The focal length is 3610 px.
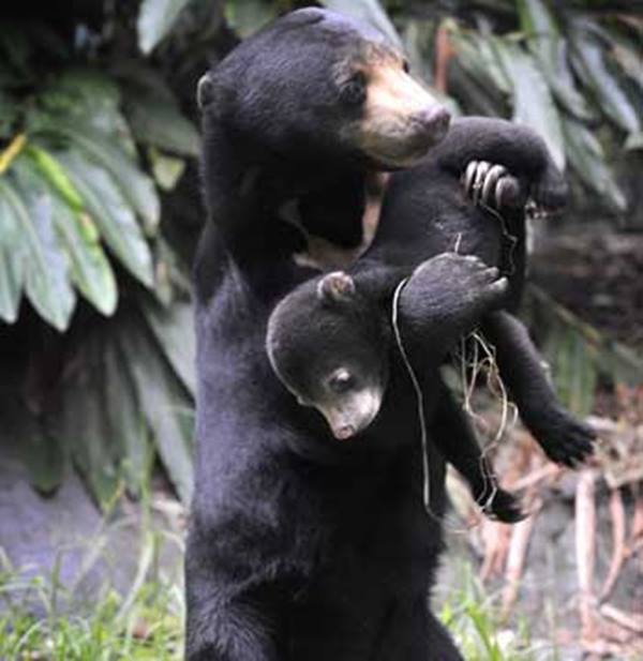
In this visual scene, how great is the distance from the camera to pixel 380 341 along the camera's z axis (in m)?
6.40

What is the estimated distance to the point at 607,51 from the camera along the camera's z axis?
12680 mm

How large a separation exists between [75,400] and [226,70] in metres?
5.16

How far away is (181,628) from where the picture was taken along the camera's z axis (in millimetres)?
8984

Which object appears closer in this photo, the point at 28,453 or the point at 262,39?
the point at 262,39

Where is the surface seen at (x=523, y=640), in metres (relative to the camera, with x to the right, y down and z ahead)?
(0.51, 0.78, 9.07)

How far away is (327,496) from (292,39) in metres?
0.86

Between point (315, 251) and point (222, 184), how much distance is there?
0.21 metres

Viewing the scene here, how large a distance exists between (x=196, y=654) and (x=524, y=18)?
19.1 ft

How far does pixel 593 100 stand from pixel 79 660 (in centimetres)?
489

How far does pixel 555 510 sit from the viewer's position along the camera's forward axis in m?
11.8

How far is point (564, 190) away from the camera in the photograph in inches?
257

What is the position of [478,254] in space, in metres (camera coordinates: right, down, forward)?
(0.28, -0.14, 6.52)

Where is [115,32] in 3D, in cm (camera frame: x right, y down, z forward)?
(-75, -108, 1306)

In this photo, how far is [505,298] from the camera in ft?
21.1

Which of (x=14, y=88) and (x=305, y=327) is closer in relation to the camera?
(x=305, y=327)

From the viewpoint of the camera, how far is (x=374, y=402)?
623 cm

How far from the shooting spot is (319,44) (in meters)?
6.57

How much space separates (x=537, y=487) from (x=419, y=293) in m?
5.70

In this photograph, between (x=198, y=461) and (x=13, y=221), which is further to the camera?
(x=13, y=221)

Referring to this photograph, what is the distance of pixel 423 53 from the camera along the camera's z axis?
12195 millimetres
